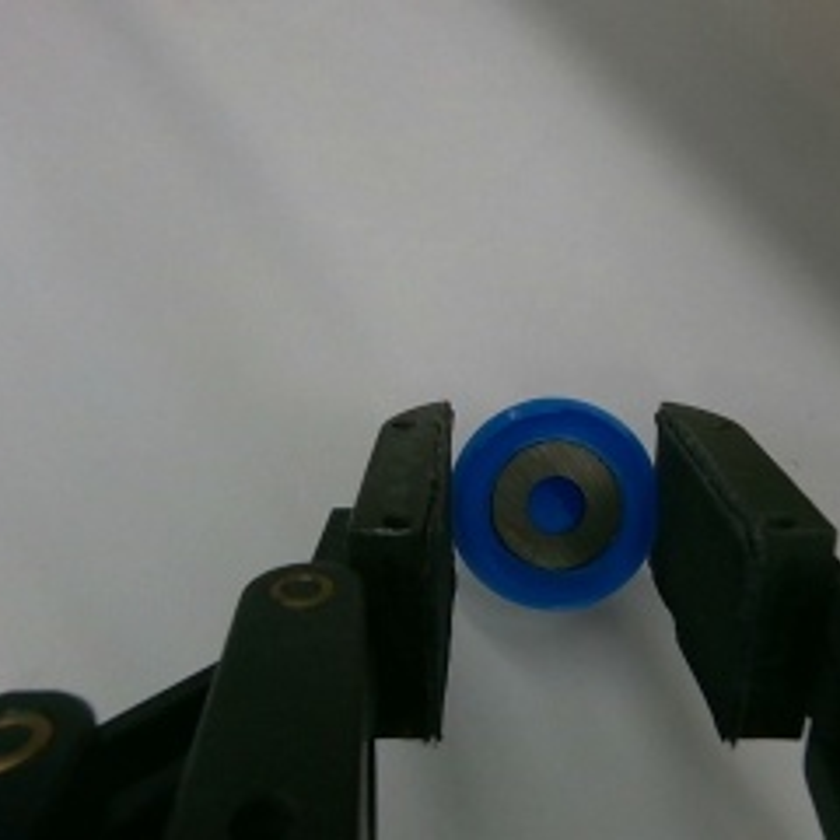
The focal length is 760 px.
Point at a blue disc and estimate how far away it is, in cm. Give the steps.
Pixel: (568, 428)
Opposite edges: (553, 400), (553, 607)
Apparent size = 607 - 400 = 207 px
Physical size ≈ 2.5 cm
Depth = focal length · physical size / apparent size = 760 · 2.5 / 207 = 9.2 cm
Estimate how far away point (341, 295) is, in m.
0.14
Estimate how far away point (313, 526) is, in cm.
13.2
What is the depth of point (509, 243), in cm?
14.4
